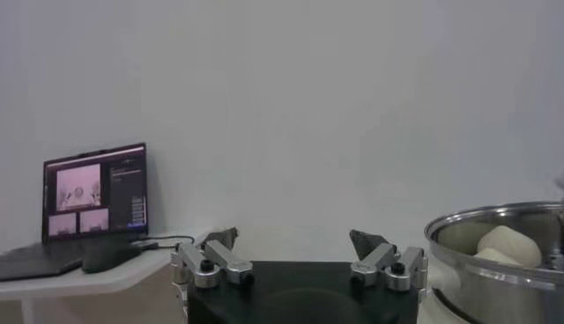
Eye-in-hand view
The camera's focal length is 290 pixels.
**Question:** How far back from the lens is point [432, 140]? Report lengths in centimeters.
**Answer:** Estimated at 66.3 cm.

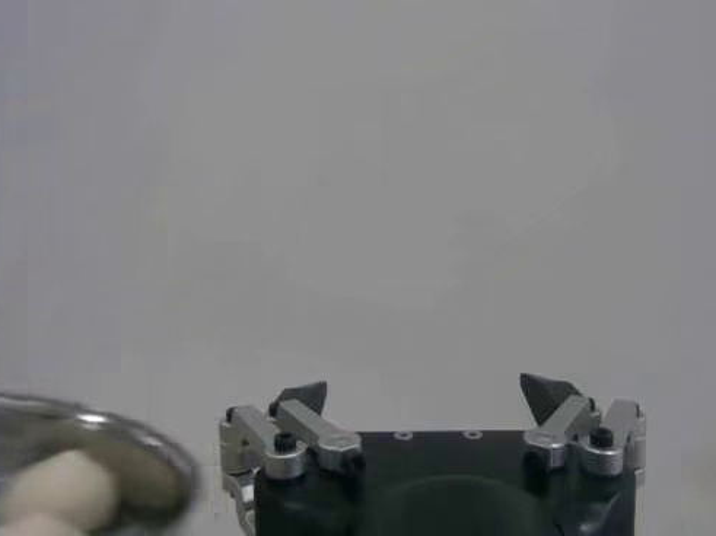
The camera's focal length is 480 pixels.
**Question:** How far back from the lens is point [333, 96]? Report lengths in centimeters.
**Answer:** Estimated at 71.3 cm.

